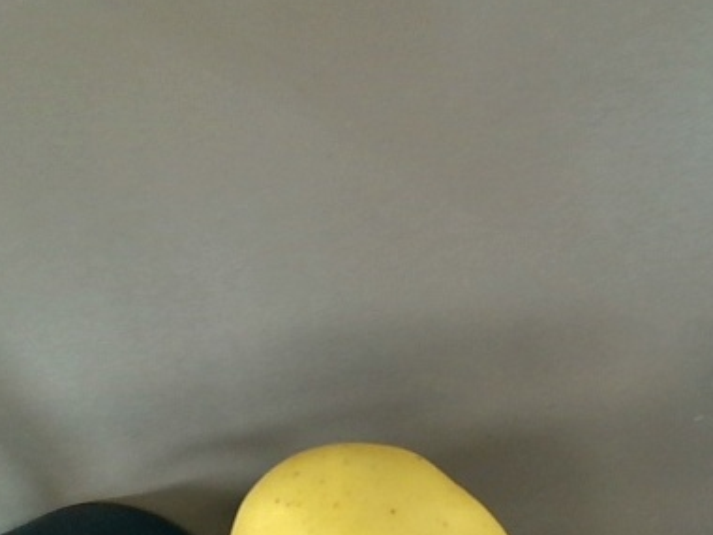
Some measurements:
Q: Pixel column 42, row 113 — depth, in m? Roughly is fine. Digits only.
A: 0.36
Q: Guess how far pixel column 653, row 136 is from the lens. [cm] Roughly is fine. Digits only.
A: 28
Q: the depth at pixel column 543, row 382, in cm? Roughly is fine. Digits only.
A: 29
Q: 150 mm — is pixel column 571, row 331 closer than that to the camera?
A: No
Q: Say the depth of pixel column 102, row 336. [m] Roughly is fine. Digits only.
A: 0.35
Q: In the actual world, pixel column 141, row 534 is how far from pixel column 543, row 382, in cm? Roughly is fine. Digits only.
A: 19
